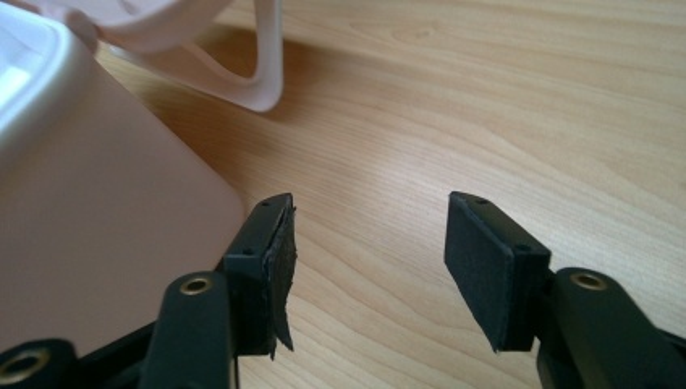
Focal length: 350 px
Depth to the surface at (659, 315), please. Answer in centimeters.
Approximately 14.8 cm

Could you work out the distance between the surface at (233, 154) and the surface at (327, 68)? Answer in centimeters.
Approximately 9.5 cm

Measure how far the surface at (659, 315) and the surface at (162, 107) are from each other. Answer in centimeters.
Approximately 35.2 cm

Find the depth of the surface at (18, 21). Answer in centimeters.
Approximately 14.7 cm

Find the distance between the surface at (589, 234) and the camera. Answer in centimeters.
Approximately 16.9 cm

